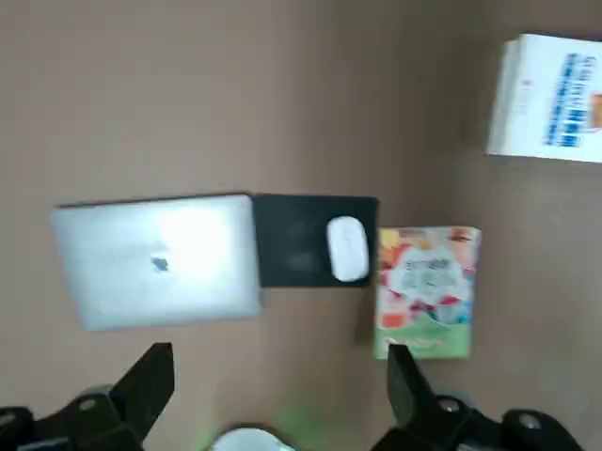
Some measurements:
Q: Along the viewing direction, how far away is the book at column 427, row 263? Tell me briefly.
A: Depth: 25.1 in.
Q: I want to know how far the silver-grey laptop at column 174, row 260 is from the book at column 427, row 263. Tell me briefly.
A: My estimate is 16.8 in.
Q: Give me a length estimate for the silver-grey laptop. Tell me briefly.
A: around 11.9 in
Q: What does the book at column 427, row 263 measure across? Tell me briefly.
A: Maybe 7.1 in.
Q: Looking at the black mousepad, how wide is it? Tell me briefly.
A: Maybe 7.9 in.
